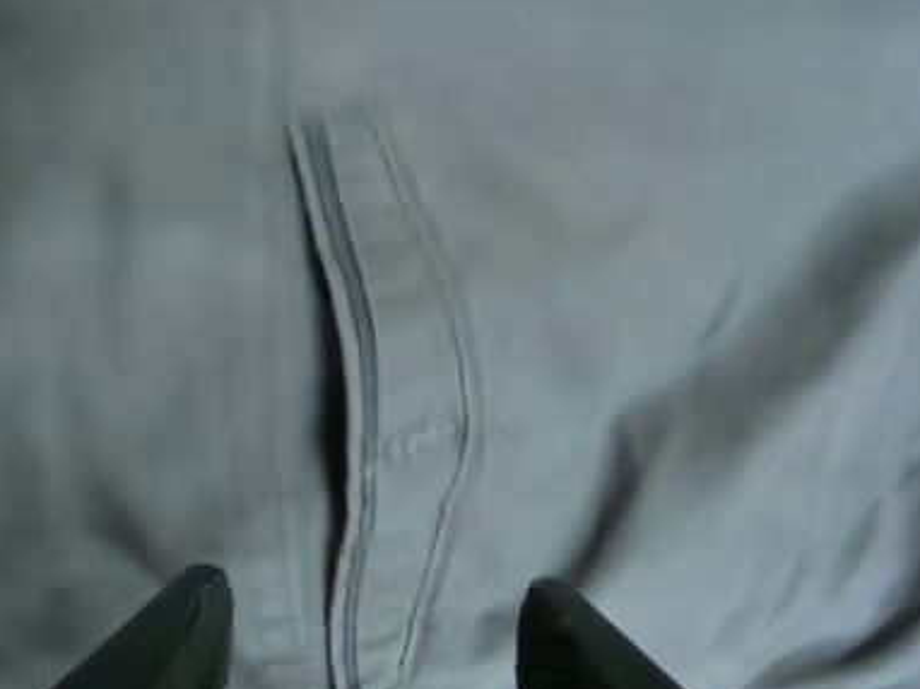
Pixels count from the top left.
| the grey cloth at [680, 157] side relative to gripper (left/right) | right |
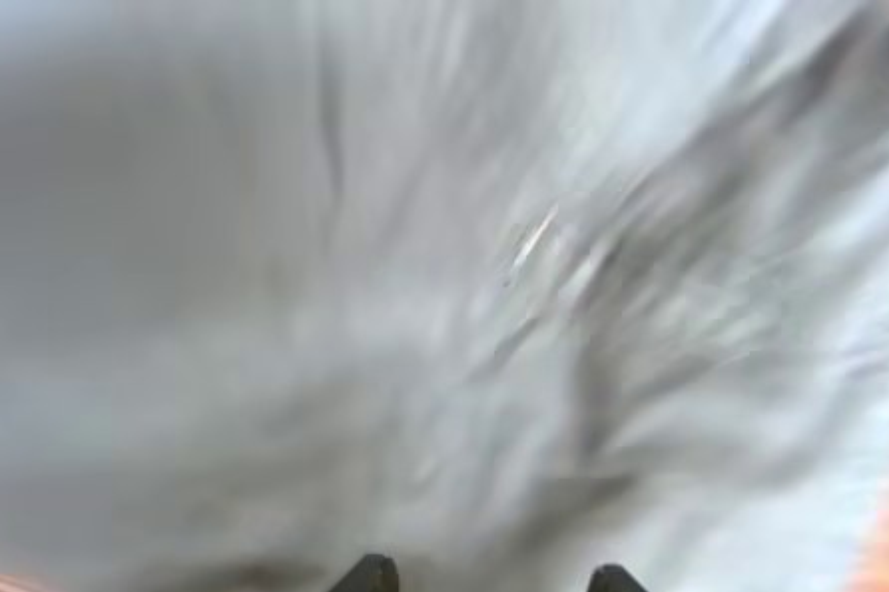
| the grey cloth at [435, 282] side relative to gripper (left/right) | left |
